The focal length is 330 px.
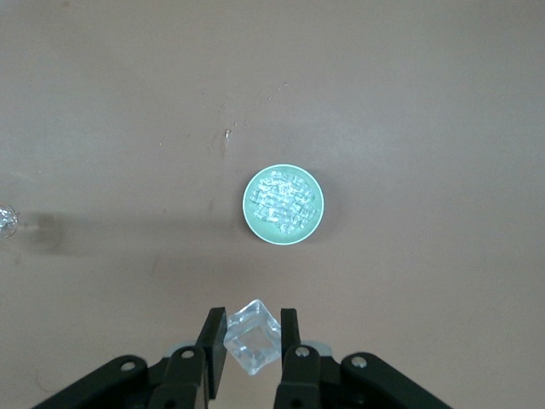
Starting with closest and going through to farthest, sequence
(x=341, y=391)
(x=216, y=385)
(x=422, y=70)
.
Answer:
1. (x=341, y=391)
2. (x=216, y=385)
3. (x=422, y=70)

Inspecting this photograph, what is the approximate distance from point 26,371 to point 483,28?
41.88 inches

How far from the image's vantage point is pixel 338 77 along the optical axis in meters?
0.574

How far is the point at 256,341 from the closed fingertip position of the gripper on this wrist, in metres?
0.014

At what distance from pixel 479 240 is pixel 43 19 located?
0.878m

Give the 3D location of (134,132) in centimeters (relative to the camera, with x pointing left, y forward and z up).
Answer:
(25.5, 59.6, 13.3)

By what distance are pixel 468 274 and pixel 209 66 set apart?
60.2 cm

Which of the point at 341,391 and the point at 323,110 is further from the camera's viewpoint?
the point at 323,110

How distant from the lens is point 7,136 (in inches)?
23.77

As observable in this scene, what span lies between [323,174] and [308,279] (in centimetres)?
19.7

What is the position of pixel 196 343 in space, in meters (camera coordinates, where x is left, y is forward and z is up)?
(0.029, 0.123, -0.052)

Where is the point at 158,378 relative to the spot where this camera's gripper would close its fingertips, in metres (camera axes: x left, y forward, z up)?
(0.028, -0.055, 0.002)

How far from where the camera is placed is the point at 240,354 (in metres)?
0.166

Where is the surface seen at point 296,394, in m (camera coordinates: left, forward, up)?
(-0.006, 0.088, -0.051)

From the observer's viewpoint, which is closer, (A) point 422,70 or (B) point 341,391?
(B) point 341,391

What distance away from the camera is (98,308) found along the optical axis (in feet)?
2.074

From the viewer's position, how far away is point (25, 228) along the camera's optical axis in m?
0.621

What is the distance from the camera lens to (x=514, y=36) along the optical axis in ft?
1.829

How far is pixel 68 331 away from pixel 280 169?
0.521m

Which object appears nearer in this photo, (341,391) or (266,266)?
(341,391)

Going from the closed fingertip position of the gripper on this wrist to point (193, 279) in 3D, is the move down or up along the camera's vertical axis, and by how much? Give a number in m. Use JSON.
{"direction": "down", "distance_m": 0.078}

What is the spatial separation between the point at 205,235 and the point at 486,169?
0.520m

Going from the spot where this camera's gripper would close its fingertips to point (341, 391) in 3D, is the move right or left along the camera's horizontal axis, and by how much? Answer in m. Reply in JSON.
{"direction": "right", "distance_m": 0.032}

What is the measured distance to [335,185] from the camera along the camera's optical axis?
594mm

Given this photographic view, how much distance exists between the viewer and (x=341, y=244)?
0.604 metres

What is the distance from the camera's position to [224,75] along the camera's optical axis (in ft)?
1.904

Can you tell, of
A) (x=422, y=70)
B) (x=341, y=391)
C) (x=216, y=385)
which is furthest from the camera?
(x=422, y=70)
